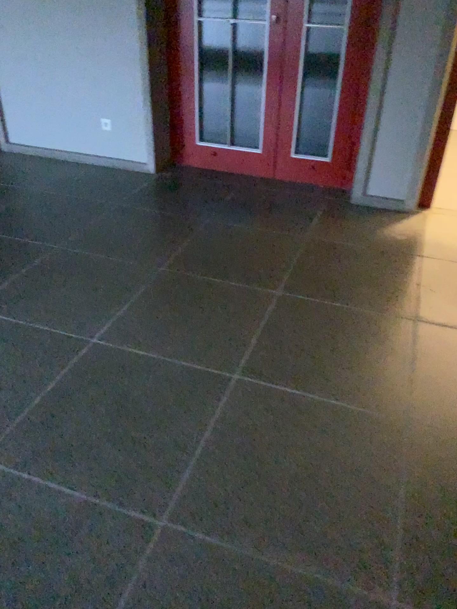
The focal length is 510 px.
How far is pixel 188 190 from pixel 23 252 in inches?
53.3

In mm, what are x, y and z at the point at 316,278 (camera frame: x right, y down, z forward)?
(481, -106, 2730)

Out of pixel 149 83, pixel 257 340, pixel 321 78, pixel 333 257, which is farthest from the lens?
pixel 149 83

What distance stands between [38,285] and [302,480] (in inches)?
66.8

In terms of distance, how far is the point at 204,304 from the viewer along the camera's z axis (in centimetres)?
249

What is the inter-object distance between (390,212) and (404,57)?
97cm

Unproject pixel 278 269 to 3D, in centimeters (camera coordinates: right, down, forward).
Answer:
(28, -16, 280)

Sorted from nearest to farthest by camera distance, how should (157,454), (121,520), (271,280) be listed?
1. (121,520)
2. (157,454)
3. (271,280)

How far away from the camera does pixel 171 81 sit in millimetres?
3896

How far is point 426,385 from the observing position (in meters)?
2.04

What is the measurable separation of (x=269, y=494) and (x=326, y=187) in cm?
270

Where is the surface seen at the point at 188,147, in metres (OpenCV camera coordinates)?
(-0.32, -1.22, 4.10)

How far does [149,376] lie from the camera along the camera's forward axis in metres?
2.06

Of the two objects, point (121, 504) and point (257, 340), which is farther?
point (257, 340)

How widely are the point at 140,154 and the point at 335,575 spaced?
3.40 metres

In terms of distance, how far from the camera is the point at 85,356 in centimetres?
215

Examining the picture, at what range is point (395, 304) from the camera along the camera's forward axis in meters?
2.54

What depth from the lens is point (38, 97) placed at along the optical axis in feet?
13.5

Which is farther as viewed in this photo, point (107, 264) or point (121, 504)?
point (107, 264)

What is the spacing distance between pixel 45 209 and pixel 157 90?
50.1 inches

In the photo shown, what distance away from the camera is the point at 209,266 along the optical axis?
9.21 feet

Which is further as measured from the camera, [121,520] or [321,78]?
[321,78]

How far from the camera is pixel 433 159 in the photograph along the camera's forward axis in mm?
3385
